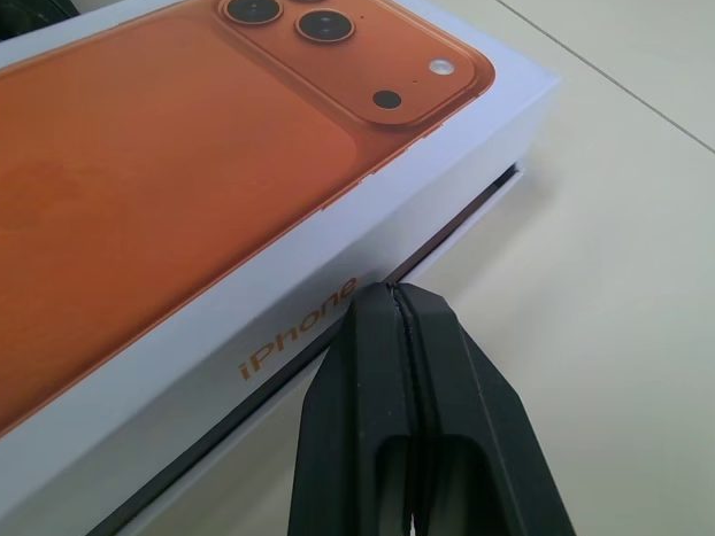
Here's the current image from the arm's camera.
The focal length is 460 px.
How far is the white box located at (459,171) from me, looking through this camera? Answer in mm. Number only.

101

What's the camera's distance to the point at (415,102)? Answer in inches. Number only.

4.1

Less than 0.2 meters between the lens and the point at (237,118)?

yes

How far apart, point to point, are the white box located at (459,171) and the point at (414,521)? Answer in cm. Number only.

7.0

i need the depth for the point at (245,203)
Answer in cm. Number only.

8.6

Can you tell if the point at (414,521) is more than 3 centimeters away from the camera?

yes

